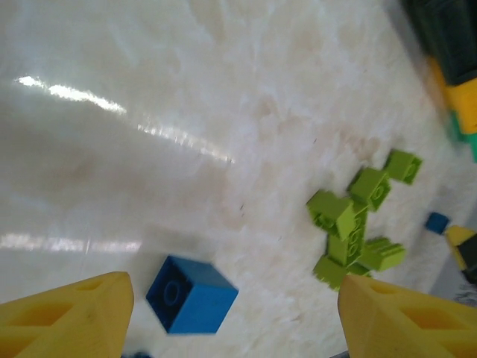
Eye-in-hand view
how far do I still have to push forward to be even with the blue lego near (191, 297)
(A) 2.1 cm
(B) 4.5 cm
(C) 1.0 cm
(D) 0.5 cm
B
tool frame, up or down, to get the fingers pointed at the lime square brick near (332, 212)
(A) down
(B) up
A
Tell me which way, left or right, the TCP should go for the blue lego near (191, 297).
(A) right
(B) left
B
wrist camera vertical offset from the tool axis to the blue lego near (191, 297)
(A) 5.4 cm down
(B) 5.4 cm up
A
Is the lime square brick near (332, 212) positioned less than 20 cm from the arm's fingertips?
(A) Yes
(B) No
A
